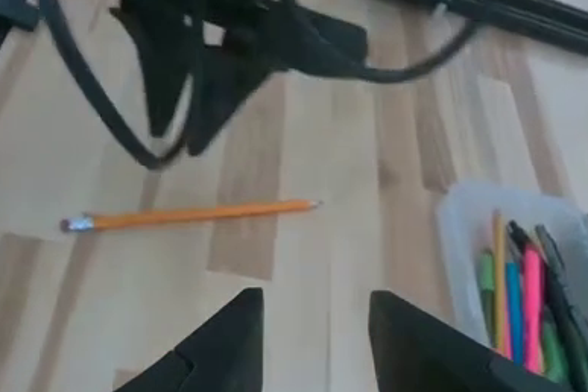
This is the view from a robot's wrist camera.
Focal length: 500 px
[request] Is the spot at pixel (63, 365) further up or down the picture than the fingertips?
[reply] The spot at pixel (63, 365) is further down in the picture.
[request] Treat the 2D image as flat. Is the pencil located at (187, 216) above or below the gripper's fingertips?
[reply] In the 2D image, the pencil located at (187, 216) is above the gripper's fingertips.
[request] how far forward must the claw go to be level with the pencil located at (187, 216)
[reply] About 23.1 cm.
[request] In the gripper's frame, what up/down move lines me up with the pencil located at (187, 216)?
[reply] The gripper's vertical error to the pencil located at (187, 216), expressed in its own frame, is 6.1 cm down.
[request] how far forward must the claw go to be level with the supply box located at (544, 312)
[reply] About 23.2 cm.
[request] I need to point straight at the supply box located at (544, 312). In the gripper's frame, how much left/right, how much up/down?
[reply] It's 19.9 cm right and 13.9 cm down in the gripper's frame.
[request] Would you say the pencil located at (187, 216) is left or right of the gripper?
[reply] Left for the pencil located at (187, 216).
